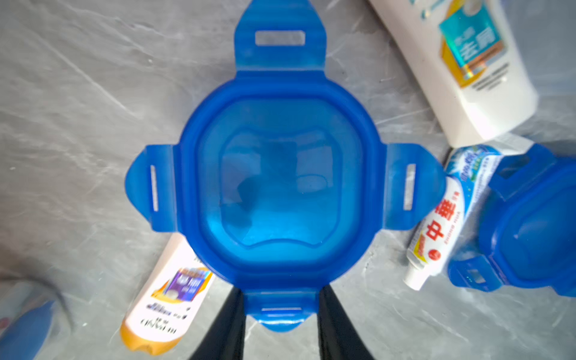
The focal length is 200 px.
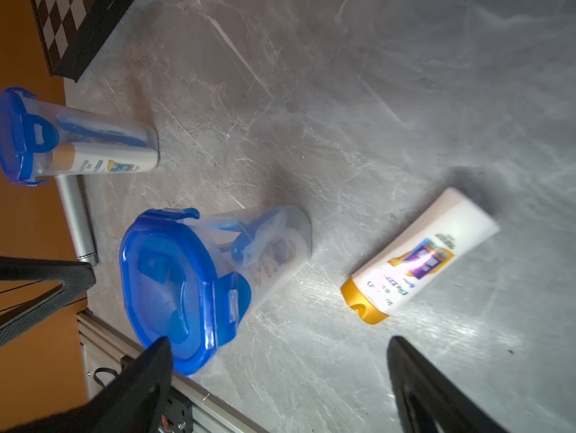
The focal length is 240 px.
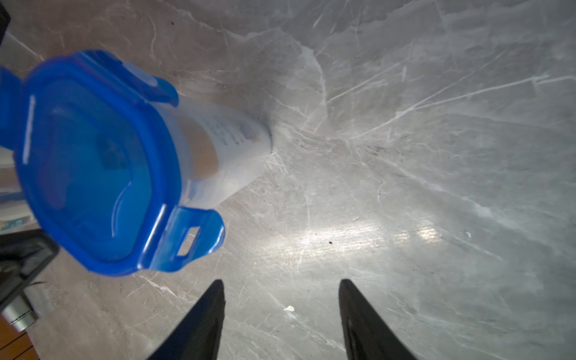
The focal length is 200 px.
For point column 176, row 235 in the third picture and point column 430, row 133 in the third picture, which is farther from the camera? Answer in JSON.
{"estimate": "point column 430, row 133 in the third picture"}
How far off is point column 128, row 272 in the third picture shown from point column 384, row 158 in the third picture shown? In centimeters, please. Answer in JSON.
{"estimate_cm": 19.9}
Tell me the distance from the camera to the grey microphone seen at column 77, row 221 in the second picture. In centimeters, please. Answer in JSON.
{"estimate_cm": 45.9}
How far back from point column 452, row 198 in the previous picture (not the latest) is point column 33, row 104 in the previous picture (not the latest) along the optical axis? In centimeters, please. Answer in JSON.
{"estimate_cm": 5.5}
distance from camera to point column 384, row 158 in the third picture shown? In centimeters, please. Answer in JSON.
{"estimate_cm": 18.8}
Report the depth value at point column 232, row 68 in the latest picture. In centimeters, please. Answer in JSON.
{"estimate_cm": 21.1}
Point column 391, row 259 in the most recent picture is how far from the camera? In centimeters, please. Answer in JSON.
{"estimate_cm": 20.4}
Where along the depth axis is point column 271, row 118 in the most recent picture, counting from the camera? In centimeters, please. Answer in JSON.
{"estimate_cm": 20.9}
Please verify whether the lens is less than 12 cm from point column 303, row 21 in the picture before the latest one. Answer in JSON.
{"estimate": false}
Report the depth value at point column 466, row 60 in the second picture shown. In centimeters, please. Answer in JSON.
{"estimate_cm": 17.5}
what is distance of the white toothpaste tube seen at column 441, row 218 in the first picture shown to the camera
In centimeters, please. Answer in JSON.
{"estimate_cm": 12.3}
